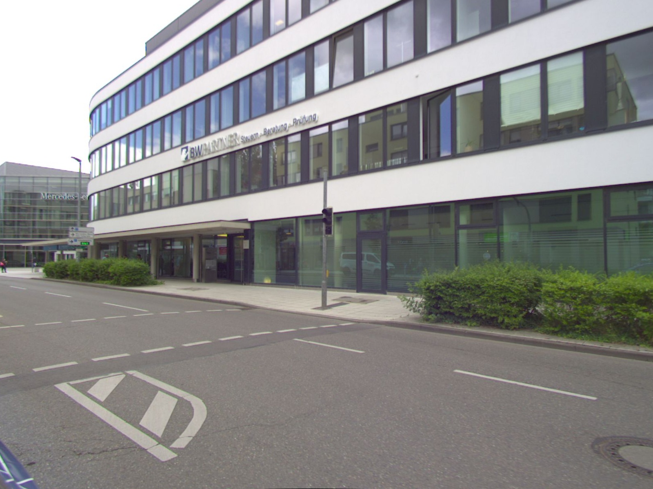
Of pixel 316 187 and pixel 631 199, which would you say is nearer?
pixel 631 199

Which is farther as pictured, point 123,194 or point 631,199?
point 123,194

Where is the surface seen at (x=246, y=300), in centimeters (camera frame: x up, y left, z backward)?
(-190, 282, -1416)

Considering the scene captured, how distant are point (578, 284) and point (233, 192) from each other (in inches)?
667

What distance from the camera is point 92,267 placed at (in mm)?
23850

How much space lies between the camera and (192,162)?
944 inches

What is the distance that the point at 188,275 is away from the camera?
29.6m

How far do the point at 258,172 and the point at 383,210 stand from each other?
1160 cm

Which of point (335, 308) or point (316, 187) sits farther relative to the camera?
point (316, 187)

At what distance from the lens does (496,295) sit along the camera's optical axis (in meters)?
8.81

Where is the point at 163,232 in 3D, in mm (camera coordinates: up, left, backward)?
(660, 9520, -23521)

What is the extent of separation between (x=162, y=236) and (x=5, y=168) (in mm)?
74613

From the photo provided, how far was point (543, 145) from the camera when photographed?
462 inches

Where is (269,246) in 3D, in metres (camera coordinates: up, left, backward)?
(-0.25, 8.13, -57.62)

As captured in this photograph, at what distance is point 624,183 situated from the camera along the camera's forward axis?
10.6 metres

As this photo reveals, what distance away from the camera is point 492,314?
8967mm

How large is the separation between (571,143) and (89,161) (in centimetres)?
4047

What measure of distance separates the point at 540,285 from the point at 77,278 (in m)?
26.6

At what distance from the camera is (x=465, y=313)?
9.39 m

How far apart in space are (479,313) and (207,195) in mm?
17935

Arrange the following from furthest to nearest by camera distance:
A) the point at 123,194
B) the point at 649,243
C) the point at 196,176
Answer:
the point at 123,194 → the point at 196,176 → the point at 649,243

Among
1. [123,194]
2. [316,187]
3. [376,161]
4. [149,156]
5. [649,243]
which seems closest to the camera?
[649,243]

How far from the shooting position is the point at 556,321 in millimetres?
8754
